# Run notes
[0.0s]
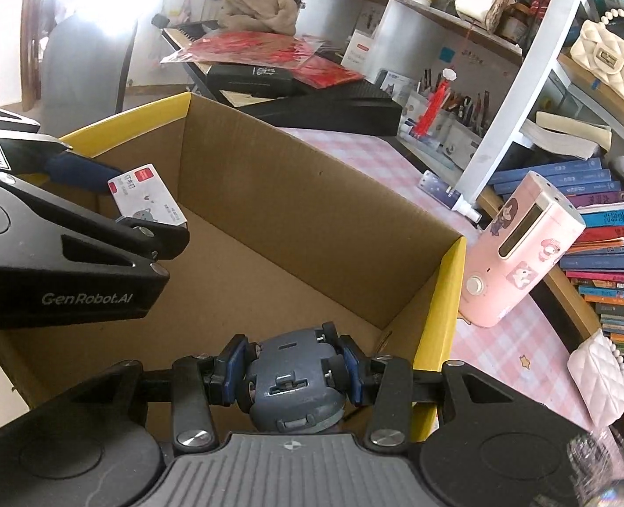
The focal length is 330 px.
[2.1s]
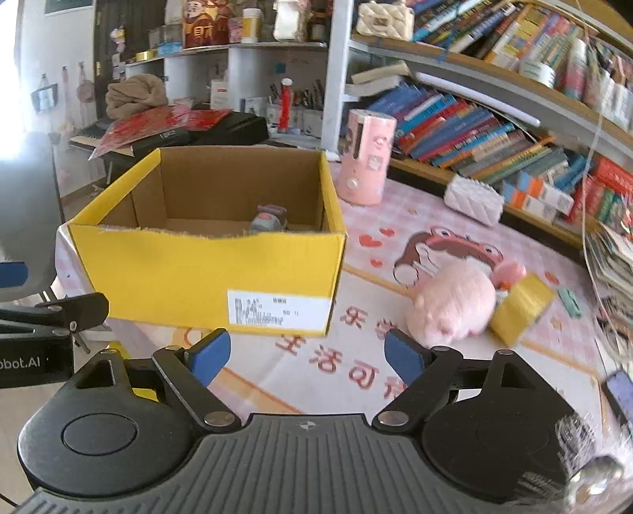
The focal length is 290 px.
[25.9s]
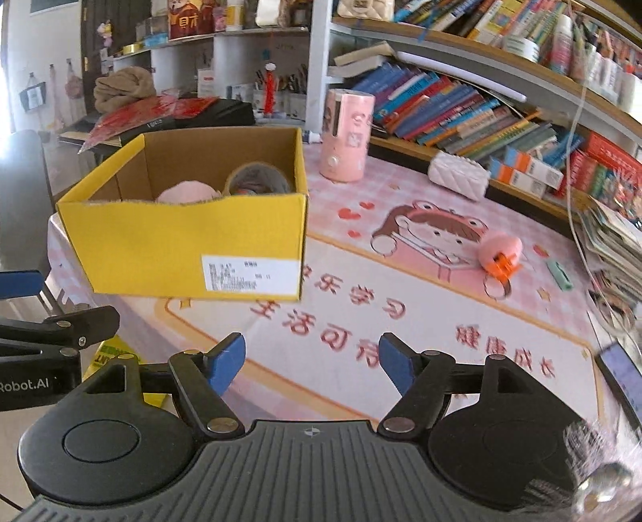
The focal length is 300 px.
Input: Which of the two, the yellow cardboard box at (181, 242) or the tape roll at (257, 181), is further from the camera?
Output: tape roll
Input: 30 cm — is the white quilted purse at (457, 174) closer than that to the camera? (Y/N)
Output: N
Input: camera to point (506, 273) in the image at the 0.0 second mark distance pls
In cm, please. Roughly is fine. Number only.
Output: 28
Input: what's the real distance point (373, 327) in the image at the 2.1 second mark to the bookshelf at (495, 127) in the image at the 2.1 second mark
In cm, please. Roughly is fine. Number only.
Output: 56
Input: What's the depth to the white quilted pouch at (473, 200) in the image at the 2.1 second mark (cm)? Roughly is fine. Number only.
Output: 49
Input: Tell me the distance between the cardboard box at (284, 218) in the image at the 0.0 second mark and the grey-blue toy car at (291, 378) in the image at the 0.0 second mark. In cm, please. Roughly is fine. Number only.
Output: 17
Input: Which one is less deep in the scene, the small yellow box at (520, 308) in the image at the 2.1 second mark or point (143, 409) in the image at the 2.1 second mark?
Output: point (143, 409) in the image at the 2.1 second mark
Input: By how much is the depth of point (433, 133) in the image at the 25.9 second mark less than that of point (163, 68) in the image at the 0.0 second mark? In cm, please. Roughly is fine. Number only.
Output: 139
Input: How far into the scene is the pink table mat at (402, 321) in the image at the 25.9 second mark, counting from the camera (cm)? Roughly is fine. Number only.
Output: 28
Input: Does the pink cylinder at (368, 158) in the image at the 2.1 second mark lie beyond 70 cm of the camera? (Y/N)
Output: N
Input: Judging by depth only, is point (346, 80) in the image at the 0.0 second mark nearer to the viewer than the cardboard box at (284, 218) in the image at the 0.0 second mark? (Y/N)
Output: N
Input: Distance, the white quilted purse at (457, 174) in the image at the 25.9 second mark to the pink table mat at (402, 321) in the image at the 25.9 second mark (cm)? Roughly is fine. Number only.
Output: 37
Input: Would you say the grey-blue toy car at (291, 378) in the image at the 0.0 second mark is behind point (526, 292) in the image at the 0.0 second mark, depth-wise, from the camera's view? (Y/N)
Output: N
